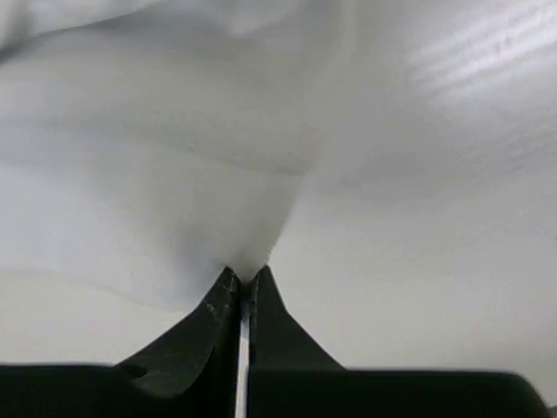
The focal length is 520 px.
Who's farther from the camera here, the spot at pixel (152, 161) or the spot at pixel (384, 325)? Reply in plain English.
The spot at pixel (384, 325) is further away.
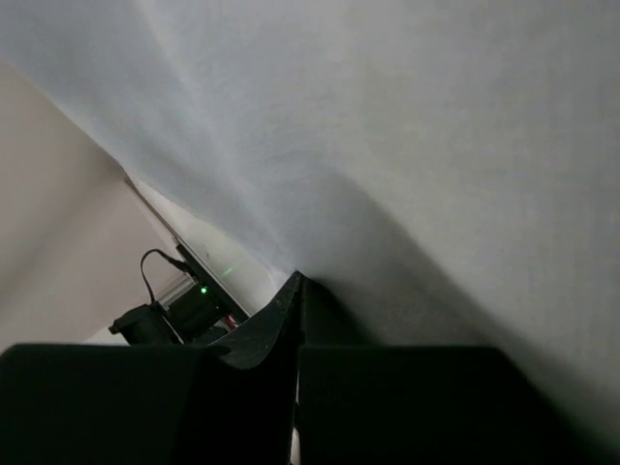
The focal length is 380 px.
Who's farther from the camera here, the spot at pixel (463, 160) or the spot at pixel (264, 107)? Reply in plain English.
The spot at pixel (264, 107) is further away.
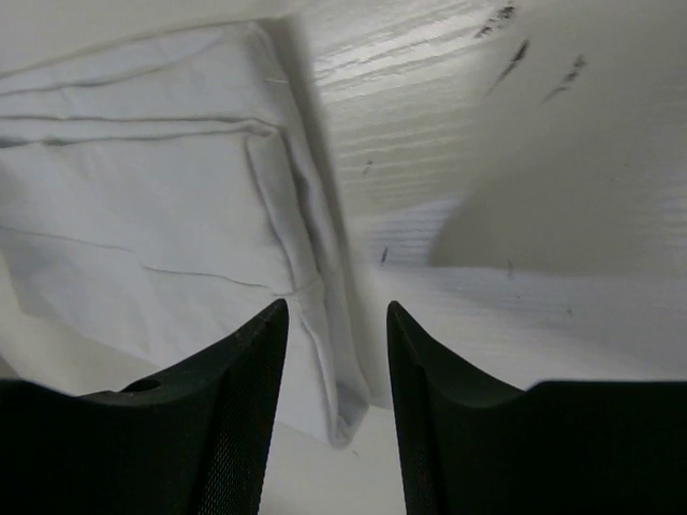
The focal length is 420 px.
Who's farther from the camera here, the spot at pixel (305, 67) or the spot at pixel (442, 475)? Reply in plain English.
The spot at pixel (305, 67) is further away.
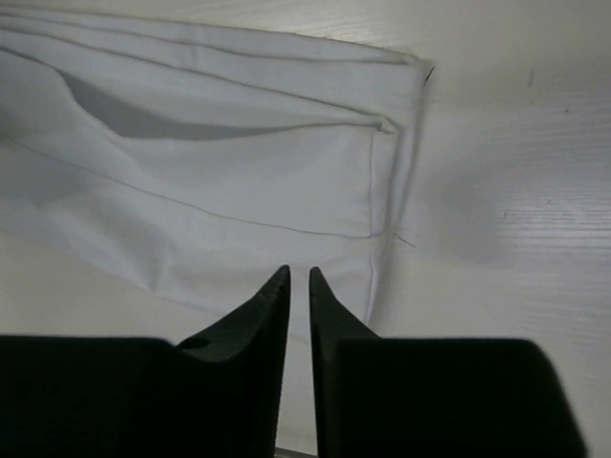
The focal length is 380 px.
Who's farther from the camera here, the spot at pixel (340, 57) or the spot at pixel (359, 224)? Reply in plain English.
The spot at pixel (359, 224) is further away.
